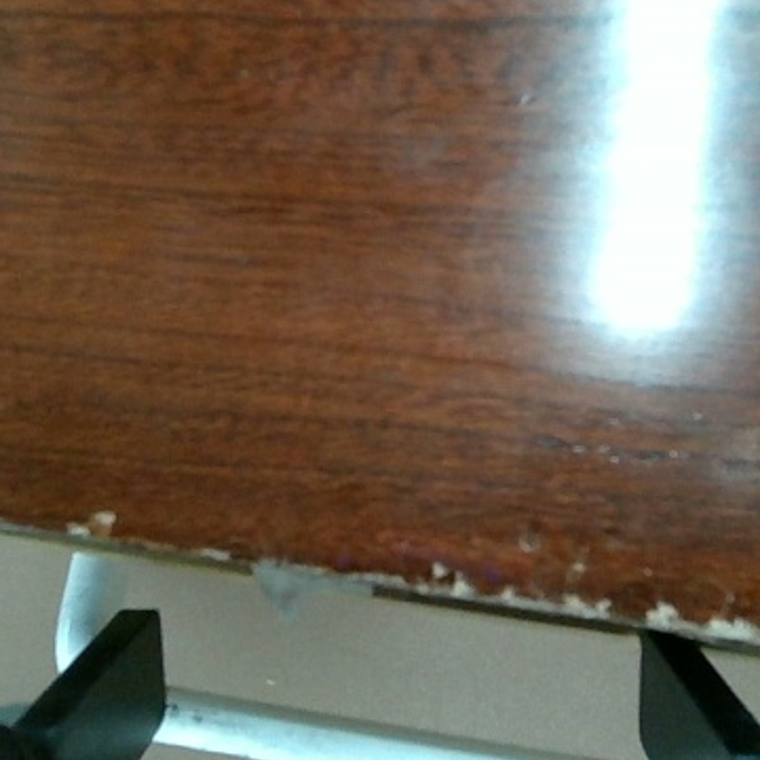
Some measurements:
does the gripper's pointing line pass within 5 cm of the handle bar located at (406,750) yes
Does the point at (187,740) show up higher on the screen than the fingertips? no
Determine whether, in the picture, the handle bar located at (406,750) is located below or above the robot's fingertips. below
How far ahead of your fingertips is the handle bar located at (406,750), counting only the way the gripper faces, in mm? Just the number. 8
